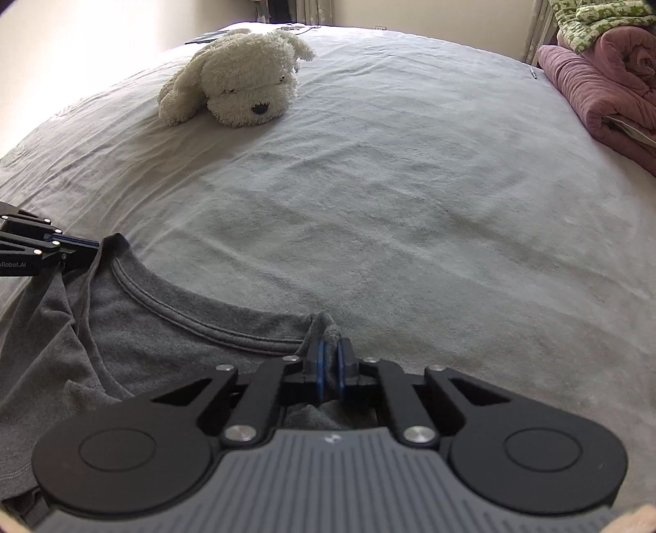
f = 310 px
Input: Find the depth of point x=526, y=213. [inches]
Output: Point x=526, y=213 sits 9.2 inches from the camera.
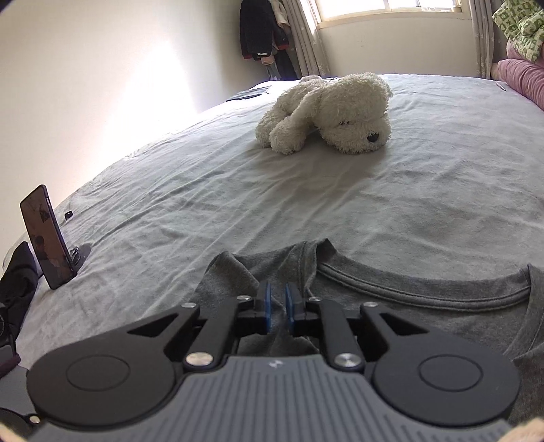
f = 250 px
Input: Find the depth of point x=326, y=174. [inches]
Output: Point x=326, y=174 sits 12.9 inches from the camera.
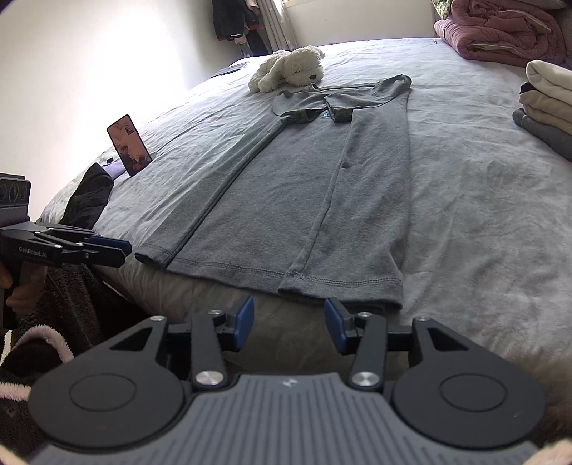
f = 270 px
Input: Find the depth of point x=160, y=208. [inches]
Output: Point x=160, y=208 sits 15.9 inches from the camera.
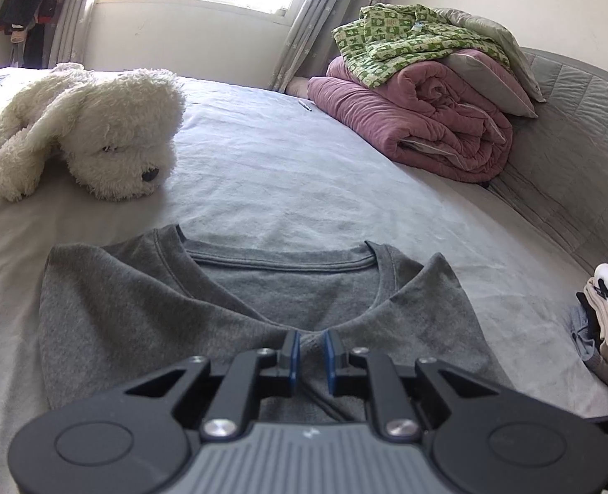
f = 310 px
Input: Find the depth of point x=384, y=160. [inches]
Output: Point x=384, y=160 sits 27.0 inches from the camera.
